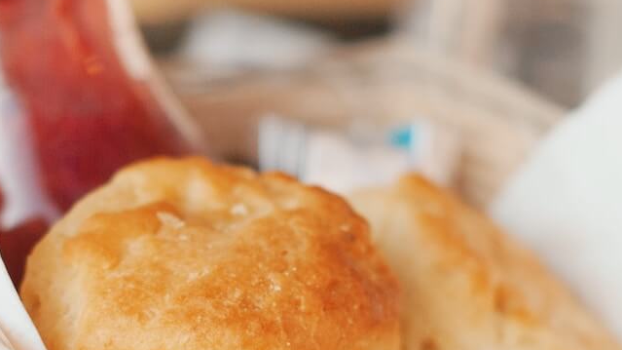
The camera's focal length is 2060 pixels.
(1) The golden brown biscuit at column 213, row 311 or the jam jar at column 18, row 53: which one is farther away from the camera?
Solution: The jam jar
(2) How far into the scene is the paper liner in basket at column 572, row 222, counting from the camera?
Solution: ~46.8 centimeters
